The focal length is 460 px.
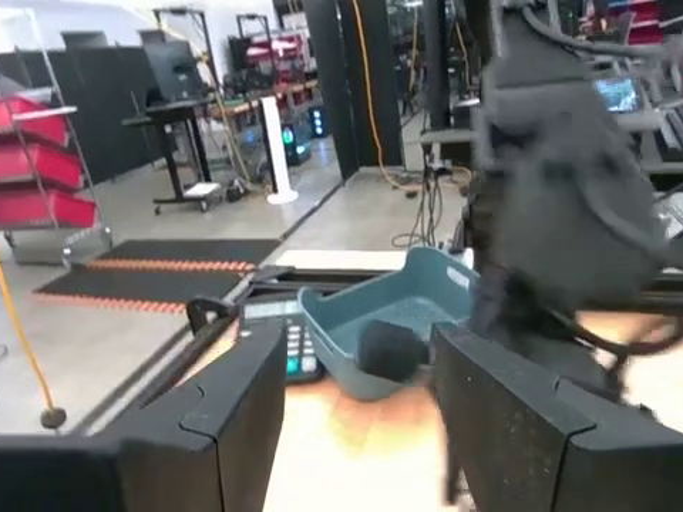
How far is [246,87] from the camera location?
4.894 meters

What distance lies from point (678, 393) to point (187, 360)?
539mm

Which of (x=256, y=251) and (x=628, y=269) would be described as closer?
(x=628, y=269)

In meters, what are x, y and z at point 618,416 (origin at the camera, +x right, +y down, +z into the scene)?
(0.038, 0.022, 0.064)

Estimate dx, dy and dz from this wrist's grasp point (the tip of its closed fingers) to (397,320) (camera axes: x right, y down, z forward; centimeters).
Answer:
(6.3, 6.1, 47.0)

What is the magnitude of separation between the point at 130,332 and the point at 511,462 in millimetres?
2608

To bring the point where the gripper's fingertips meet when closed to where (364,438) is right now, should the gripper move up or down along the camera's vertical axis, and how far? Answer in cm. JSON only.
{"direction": "down", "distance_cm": 15.6}

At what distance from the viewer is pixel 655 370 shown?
480 mm

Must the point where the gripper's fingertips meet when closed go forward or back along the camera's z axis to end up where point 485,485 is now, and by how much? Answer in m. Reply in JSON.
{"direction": "back", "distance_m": 0.028}

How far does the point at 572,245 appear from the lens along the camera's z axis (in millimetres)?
208

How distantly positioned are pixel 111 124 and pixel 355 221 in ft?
10.982

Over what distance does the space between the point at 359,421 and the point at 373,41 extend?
377.1 centimetres

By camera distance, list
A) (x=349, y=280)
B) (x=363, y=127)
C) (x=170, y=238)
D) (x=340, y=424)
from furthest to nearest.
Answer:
(x=363, y=127) > (x=170, y=238) > (x=349, y=280) > (x=340, y=424)

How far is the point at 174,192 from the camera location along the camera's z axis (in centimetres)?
493.0

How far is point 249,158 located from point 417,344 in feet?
16.418

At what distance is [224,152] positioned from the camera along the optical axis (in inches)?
206.26

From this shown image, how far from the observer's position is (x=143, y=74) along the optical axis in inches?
210.90

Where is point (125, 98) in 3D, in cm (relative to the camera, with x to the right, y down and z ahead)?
(-247.6, -180.3, 518.9)

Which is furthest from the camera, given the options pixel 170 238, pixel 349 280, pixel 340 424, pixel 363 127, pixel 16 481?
pixel 363 127

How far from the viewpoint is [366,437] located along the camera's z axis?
0.445 m

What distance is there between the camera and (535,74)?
294 mm

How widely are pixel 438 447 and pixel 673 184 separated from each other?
757 mm

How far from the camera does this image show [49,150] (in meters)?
3.287

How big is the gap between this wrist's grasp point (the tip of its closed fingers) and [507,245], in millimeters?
134

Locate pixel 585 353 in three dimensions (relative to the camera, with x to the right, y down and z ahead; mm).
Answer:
(129, 52, 246)

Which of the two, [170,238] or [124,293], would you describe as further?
[170,238]

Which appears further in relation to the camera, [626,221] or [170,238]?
[170,238]
